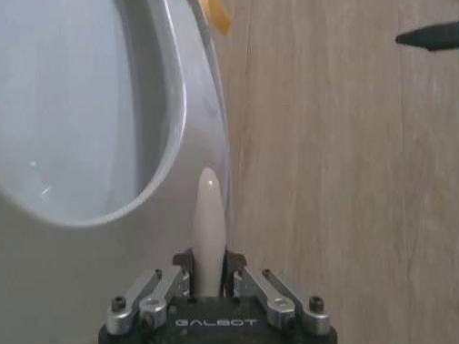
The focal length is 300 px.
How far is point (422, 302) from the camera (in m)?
0.462
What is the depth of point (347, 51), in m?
0.602
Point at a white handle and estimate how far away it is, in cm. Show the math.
Position in the image: (207, 226)
Edges: (194, 232), (225, 232)
Size in the image = 225 - 194 = 31 px
Actual size ~ 2.0 cm
Distance from the camera = focal length * actual size / size in the image = 300 * 2.0 / 31 = 19.4 cm
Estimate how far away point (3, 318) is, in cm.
16.2
